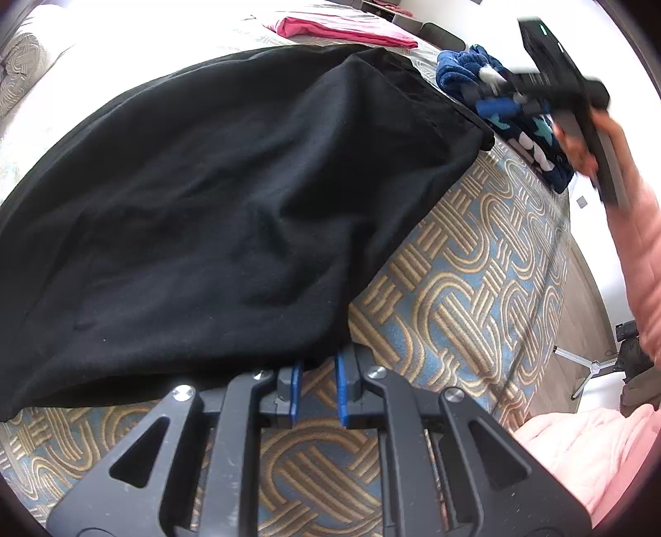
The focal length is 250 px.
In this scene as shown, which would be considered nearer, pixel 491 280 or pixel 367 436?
pixel 367 436

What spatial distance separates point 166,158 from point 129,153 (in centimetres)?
2.8

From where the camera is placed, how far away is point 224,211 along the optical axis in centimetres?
12.4

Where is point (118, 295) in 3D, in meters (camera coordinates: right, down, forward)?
(-0.100, 0.015, 0.097)

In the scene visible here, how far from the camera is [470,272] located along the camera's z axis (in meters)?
0.154

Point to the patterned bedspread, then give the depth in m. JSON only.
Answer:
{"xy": [474, 298], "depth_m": 0.148}

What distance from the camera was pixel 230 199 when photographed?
127 millimetres

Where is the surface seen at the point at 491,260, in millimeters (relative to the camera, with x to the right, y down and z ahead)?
(130, -3, 163)

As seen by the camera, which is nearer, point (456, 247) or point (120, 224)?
point (120, 224)

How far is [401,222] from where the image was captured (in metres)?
0.144

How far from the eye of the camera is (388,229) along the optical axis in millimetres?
141

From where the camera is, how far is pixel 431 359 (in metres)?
0.126

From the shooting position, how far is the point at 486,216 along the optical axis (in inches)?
7.05

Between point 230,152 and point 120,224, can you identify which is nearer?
point 120,224

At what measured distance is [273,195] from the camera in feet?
0.408

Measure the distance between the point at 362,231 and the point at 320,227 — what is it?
0.024 m

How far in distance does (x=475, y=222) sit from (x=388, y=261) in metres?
0.093
